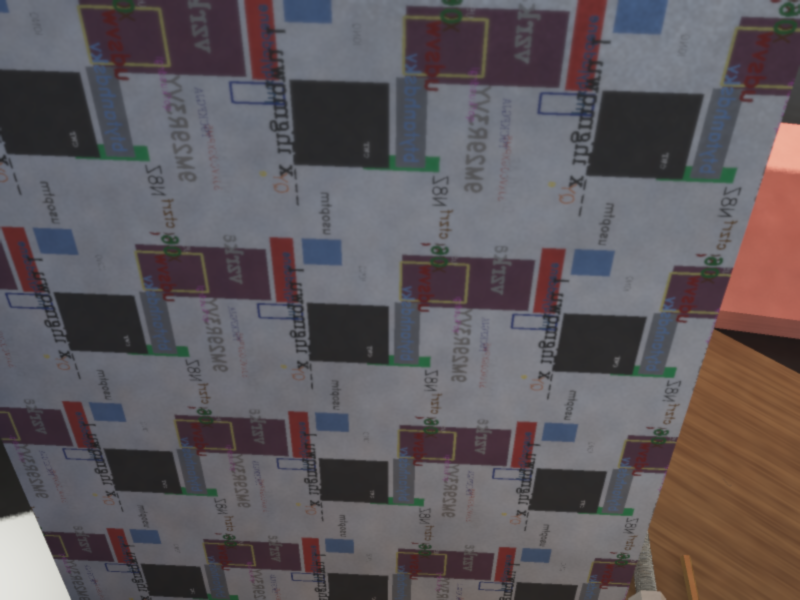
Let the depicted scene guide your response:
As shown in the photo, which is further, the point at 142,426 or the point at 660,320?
the point at 142,426

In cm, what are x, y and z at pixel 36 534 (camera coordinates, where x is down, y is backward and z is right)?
(9.3, -39.8, -14.5)

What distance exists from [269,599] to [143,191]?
0.594ft

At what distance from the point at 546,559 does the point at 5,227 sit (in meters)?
0.195

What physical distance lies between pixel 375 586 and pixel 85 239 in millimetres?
167

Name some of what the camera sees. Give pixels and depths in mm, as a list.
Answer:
- bolt (645, 576): 376 mm

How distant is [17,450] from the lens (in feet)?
0.977

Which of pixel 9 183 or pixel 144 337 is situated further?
pixel 144 337

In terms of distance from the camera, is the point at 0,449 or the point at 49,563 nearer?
the point at 49,563

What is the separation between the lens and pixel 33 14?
7.75 inches

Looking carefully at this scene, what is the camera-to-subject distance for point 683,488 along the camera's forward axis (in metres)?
0.417

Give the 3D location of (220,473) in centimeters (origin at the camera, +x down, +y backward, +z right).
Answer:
(5.2, -30.1, -5.4)

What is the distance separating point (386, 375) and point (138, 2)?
0.116 meters

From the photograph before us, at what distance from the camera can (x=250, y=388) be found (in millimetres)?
273

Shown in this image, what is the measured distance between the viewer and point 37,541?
1.300ft

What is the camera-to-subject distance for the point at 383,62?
0.201m

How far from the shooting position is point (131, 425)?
0.941ft

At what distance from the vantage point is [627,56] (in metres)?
0.197
